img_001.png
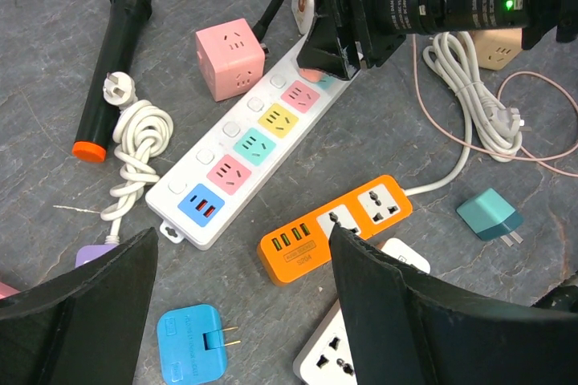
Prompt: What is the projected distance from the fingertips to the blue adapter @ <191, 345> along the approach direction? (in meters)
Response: 0.01 metres

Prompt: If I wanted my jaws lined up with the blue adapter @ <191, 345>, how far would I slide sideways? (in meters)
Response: 0.05 metres to the left

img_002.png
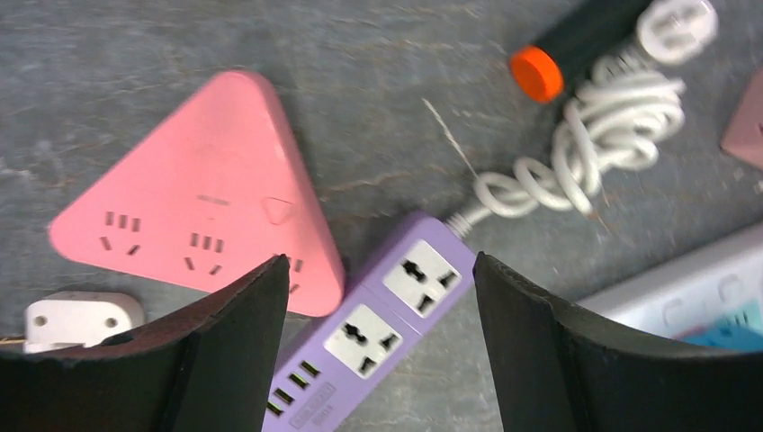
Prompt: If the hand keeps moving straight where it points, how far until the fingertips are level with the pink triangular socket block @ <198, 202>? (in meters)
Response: 0.05 metres

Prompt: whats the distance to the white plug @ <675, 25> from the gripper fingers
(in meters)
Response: 0.20 metres

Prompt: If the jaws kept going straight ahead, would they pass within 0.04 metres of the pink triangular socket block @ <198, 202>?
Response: no

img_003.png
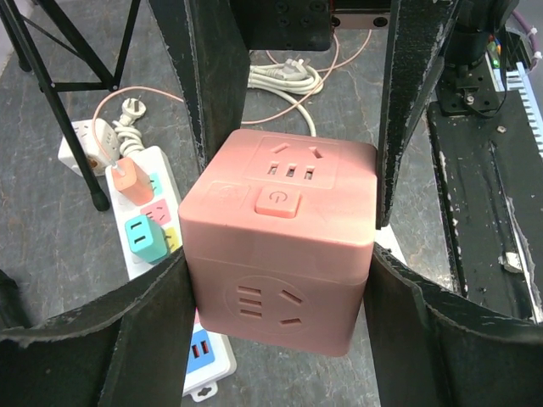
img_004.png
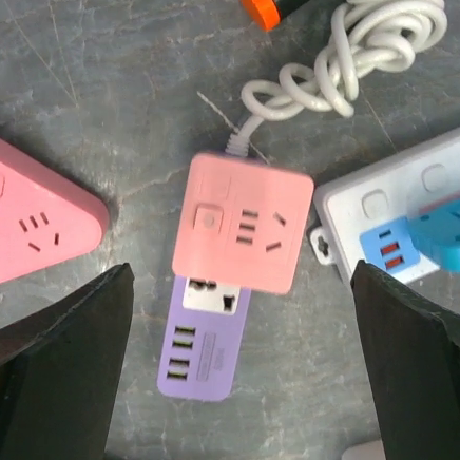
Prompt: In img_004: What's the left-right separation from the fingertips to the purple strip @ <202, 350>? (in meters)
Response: 0.03 metres to the left

